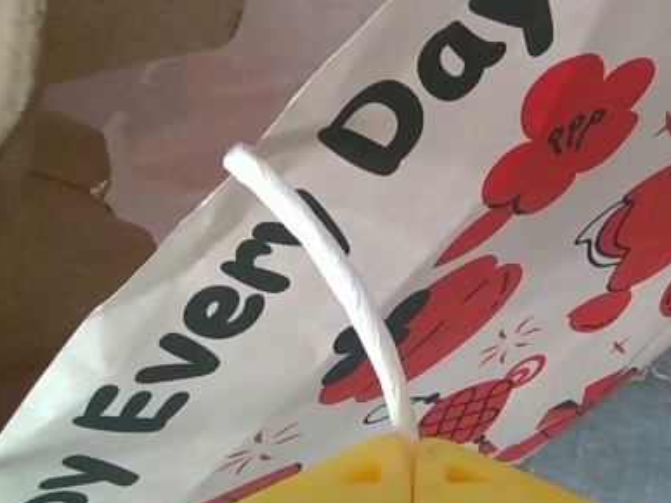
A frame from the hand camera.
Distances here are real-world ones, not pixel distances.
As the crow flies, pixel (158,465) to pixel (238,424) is 1.7 cm.
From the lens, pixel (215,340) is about 11.8 cm away.
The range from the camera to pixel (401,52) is 9.2 cm.
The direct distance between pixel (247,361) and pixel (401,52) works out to 6.4 cm.
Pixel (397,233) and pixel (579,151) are 4.0 cm apart.
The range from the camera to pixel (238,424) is 14.3 cm.
